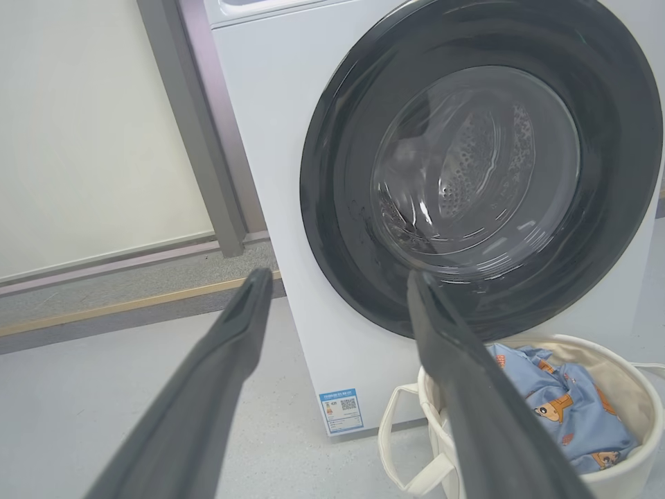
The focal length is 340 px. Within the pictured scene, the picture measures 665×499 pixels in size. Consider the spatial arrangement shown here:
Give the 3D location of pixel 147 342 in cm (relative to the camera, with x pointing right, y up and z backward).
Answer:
(-60.1, -30.3, -113.4)

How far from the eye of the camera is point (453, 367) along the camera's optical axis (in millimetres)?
76

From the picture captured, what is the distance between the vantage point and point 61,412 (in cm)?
90.2

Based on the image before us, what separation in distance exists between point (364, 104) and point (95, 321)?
1.253 m

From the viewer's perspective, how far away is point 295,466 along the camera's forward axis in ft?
2.102

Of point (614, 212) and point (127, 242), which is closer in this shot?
point (614, 212)

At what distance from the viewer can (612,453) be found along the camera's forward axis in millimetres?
372

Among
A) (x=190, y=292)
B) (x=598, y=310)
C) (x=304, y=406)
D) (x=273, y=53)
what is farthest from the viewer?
(x=190, y=292)

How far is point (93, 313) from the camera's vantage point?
3.875 ft

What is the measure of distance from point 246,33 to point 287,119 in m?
0.102

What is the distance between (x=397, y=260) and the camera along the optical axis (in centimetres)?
51.5

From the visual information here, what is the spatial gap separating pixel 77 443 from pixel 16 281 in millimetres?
920

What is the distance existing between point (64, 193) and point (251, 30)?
1252mm

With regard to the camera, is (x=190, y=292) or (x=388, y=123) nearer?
(x=388, y=123)

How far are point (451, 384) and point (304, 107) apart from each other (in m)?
0.395

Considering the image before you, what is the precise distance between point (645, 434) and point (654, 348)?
1.483ft

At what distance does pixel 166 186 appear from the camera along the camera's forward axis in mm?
1265

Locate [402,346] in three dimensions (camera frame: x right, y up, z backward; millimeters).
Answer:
(117, -163, -565)

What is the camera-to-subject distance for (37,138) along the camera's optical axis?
1179 mm

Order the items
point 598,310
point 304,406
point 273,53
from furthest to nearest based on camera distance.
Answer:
point 304,406, point 598,310, point 273,53

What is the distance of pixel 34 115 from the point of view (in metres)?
1.147

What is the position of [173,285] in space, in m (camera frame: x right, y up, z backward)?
(-0.566, -0.129, -1.238)

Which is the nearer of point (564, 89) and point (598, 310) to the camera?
point (564, 89)
